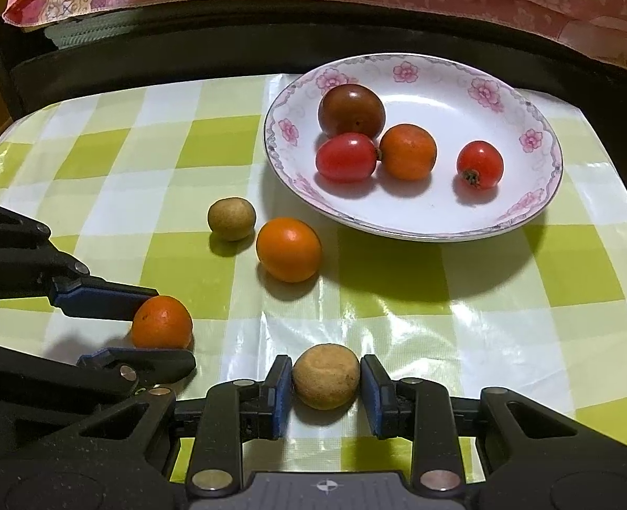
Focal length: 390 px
What's the range from the camera to the green-and-white checked plastic cloth at (160, 154)? Don't guess: give "unknown" if it isn't shown.
Close to 265 mm.
Measure the brown longan at (325, 376) to the spot at (42, 281), straight line. Don't guess: give "unknown" if it isn't shown.
Around 120 mm.
Is the spot at (530, 384) or the spot at (441, 110) the nearer one?
The nearer one is the spot at (530, 384).
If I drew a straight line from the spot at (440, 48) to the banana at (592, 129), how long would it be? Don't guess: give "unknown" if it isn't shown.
unknown
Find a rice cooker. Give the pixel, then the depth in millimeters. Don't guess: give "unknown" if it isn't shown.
unknown
